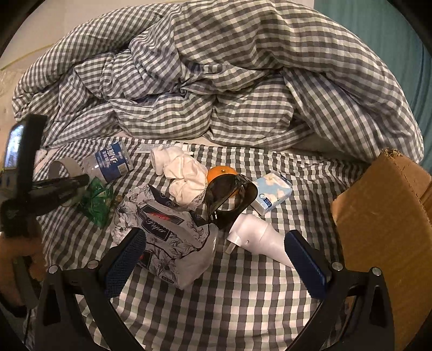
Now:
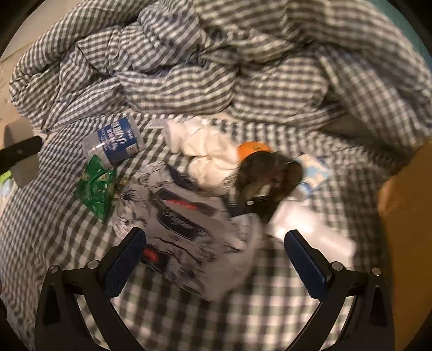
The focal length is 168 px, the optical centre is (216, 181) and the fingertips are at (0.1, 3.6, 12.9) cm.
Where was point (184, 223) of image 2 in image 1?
[160, 229]
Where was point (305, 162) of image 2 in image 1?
[268, 180]
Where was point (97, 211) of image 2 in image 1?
[96, 220]
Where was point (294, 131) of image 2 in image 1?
[263, 153]
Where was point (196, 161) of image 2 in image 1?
[175, 182]
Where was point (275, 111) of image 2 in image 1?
[247, 135]
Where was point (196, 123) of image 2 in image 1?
[177, 150]
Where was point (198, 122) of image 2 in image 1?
[179, 148]
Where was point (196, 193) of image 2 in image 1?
[172, 209]
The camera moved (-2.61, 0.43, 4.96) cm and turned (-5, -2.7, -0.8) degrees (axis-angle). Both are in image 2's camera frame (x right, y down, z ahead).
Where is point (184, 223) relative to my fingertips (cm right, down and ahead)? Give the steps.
In image 1: (160, 229)
Lens distortion: too large to triangulate
Depth ~ 11.5 cm
Right of the camera ~ -2.3 cm
Down from the camera ~ 3.0 cm
From the fingertips = (right, down, depth) - fingertips = (-2.3, 3.0, 11.5) - (0.1, 3.6, 12.9) = (-2.4, -0.6, -1.4) cm
Would the fingertips close on that exact spot? maybe
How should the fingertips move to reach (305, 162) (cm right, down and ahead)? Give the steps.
In image 1: (268, 180)
Lens distortion: too large to triangulate
Depth ~ 20.6 cm
Right of the camera ~ 12.2 cm
Down from the camera ~ -2.6 cm
From the fingertips = (right, down, depth) - fingertips = (12.2, -2.6, 20.6) - (0.1, 3.6, 12.9) = (12.1, -6.2, 7.7) cm
Would the fingertips close on that exact spot? no
